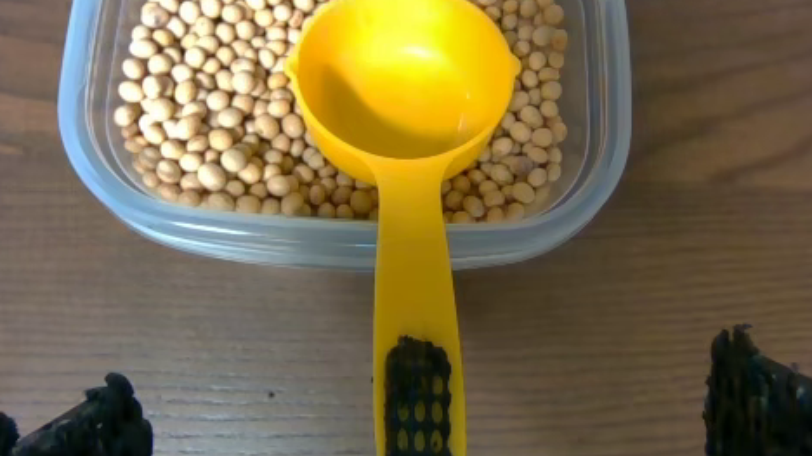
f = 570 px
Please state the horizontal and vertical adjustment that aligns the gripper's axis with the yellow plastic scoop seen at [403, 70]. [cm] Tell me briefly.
Move 0.1 cm left and 3.6 cm up.

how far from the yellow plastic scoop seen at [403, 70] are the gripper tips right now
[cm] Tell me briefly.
Around 12.5 cm, I'd say.

